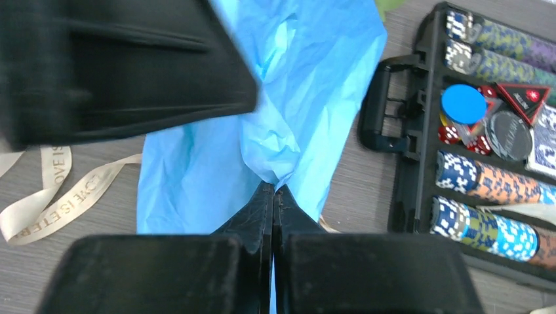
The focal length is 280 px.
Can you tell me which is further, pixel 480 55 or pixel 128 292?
pixel 480 55

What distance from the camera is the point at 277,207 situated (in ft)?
0.351

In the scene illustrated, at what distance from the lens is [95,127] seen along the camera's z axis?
2.76 inches

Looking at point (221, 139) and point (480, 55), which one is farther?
point (480, 55)

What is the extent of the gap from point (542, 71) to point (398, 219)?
262 mm

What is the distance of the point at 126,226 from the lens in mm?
284

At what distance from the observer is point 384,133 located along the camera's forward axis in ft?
1.185

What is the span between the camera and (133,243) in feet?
0.112

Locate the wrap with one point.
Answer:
(308, 98)

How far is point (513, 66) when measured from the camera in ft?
1.124

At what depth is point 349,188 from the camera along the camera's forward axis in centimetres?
33.5

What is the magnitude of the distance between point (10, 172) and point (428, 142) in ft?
1.429

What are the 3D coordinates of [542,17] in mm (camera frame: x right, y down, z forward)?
(459, -246, 493)

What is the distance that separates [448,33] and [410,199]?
0.226m

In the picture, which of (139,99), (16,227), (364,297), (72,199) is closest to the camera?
(364,297)

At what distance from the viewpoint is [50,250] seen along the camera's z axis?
26.8 cm

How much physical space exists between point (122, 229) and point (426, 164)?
1.055 feet

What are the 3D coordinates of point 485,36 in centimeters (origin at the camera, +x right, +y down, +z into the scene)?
(26.4, -15.7, 36.0)
